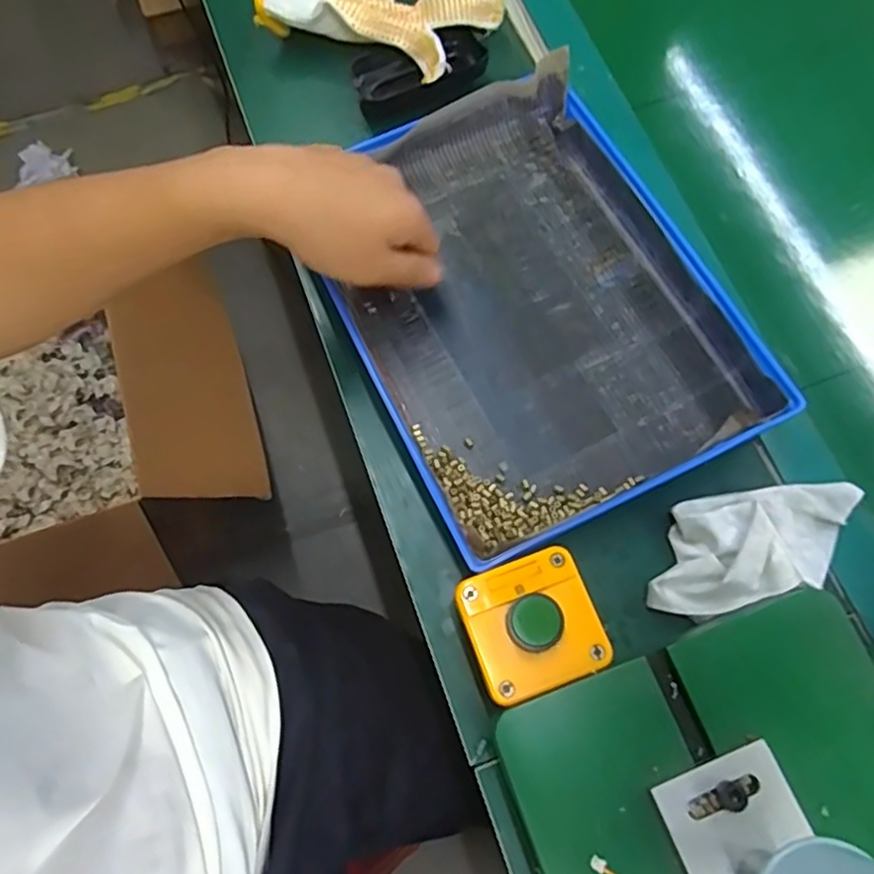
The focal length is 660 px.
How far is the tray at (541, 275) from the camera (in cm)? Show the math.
Edge pixels: (448, 105), (644, 494)
Real size ≈ 30.1 cm
Size in pixels = √((644 - 448)² + (494 - 105)²) = 436 px
Depth = focal length × real size / size in pixels = 660 × 30.1 / 436 = 45.6 cm
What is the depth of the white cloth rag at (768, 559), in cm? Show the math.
Edge pixels: (647, 605), (862, 490)
Real size ≈ 15.0 cm
Size in pixels = √((862 - 647)² + (605 - 490)²) = 244 px
Depth = focal length × real size / size in pixels = 660 × 15.0 / 244 = 40.6 cm
